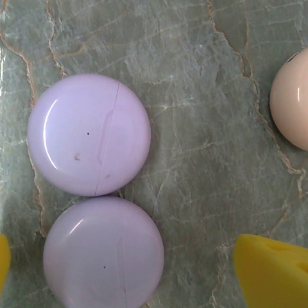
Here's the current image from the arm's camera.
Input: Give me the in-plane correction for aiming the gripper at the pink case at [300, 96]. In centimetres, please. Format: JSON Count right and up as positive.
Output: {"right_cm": 7.5, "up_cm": 4.8}
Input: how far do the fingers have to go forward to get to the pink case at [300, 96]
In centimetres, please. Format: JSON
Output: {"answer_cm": 3.5}
